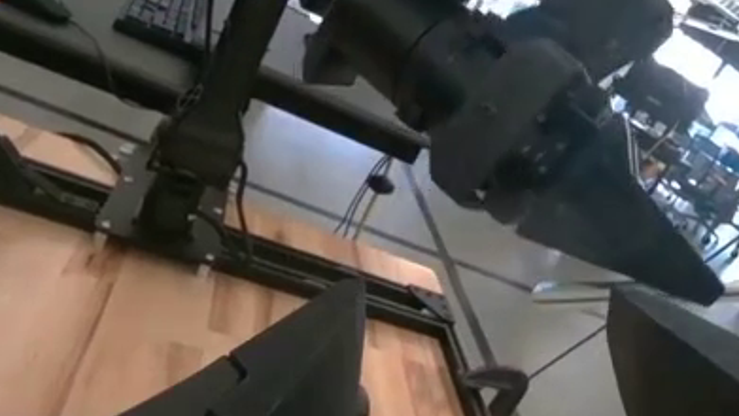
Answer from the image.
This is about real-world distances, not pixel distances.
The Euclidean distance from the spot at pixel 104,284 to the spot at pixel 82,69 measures 17.4 inches.
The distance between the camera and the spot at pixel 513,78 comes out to 7.2 inches.
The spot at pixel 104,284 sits 24.2 inches from the camera.
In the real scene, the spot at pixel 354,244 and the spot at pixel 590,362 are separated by 97.1 inches, point to point.
